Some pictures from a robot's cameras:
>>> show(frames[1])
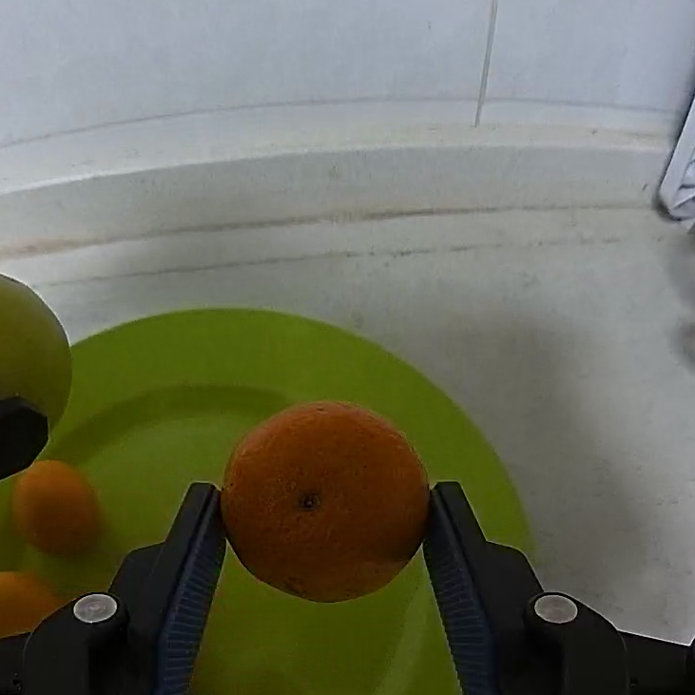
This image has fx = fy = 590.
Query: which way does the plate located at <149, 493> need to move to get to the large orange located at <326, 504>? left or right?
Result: right
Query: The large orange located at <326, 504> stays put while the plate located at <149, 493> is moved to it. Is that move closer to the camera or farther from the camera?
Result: closer
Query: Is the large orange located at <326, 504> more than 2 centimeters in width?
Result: yes
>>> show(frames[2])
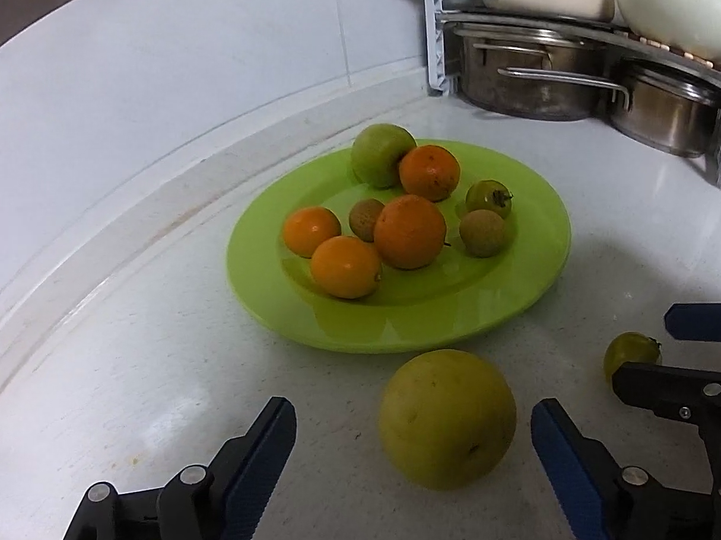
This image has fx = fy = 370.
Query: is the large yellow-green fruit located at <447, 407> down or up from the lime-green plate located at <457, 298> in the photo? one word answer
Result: down
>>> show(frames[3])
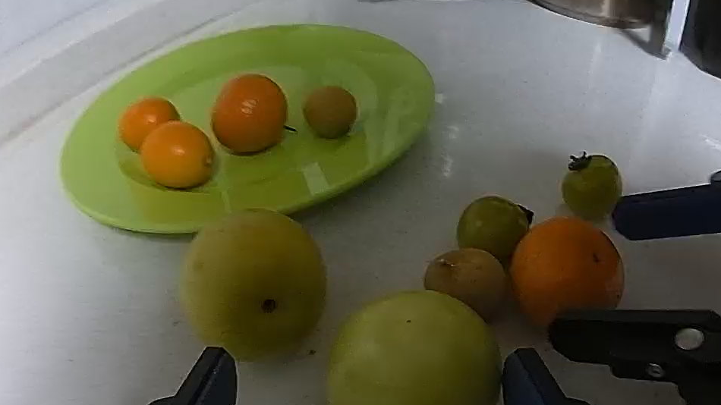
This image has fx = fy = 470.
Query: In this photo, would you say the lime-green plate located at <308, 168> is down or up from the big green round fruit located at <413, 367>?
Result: up
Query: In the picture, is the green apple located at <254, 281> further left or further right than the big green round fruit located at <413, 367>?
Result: left
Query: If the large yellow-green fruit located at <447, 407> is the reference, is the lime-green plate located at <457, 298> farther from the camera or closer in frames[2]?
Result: farther
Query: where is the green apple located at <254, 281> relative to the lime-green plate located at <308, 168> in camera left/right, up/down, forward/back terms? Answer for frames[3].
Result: left 0.5 centimeters, then down 4.4 centimeters, then back 8.4 centimeters
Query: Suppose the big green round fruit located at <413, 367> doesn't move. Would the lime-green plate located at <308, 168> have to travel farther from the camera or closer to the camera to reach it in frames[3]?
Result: closer
